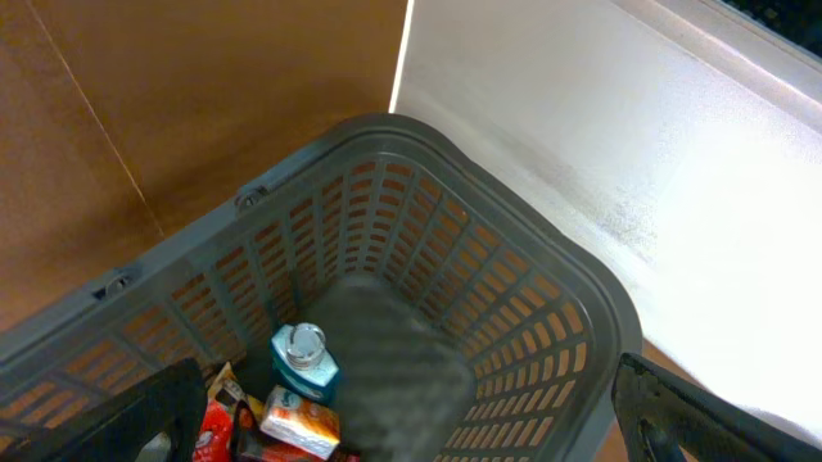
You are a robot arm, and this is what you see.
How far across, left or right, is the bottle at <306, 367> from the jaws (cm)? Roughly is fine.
left 9 centimeters

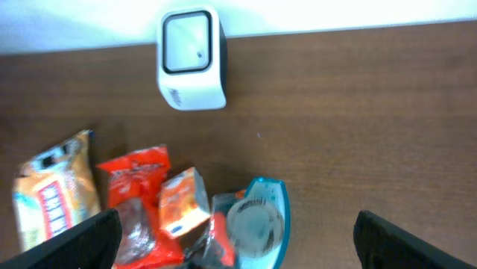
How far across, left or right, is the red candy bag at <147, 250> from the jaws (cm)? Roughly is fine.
left 10 centimeters

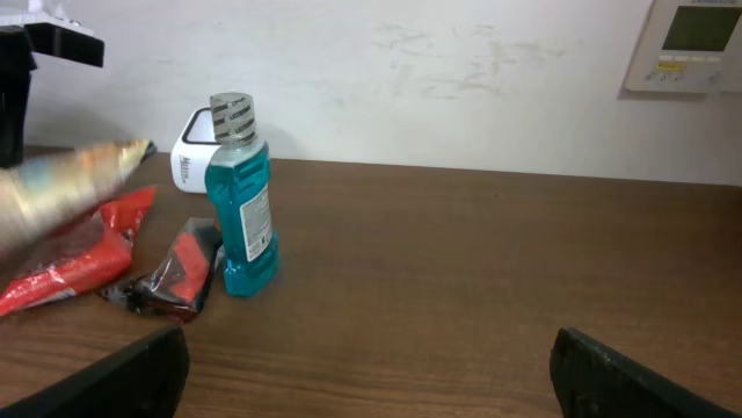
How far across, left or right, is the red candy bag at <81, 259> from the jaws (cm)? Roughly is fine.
left 25 centimeters

